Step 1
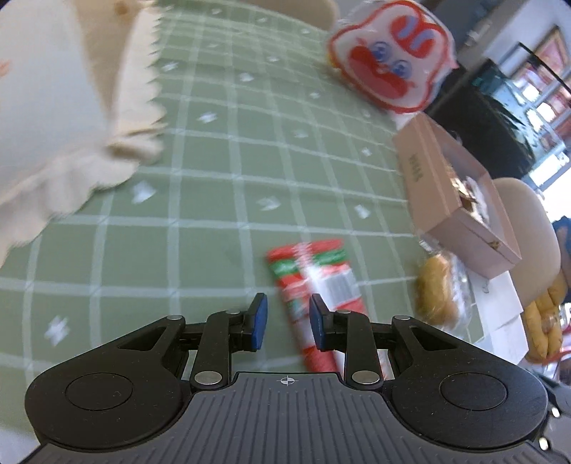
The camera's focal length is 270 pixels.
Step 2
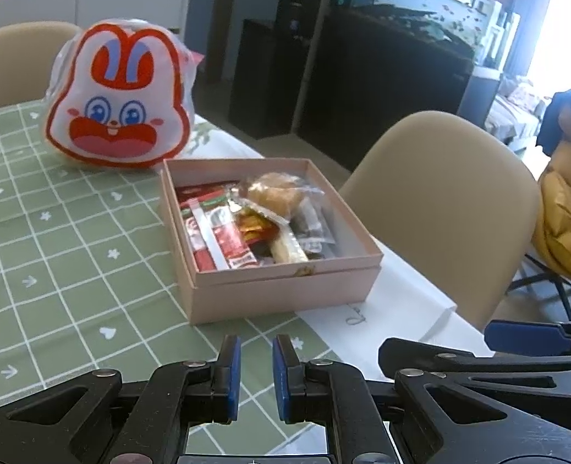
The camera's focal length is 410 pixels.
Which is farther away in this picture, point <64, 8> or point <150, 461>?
Point <64, 8>.
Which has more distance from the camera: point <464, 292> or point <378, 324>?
Point <464, 292>.
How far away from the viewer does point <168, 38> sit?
48.1 centimetres.
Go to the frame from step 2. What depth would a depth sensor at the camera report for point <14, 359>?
29.1 centimetres.
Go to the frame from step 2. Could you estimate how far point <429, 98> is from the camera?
194.3 centimetres.
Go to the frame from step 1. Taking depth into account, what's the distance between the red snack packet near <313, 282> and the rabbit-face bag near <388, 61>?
39.7 centimetres.
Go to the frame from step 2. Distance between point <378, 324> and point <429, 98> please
181.9 centimetres.
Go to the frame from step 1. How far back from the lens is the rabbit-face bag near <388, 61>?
35.4 centimetres.
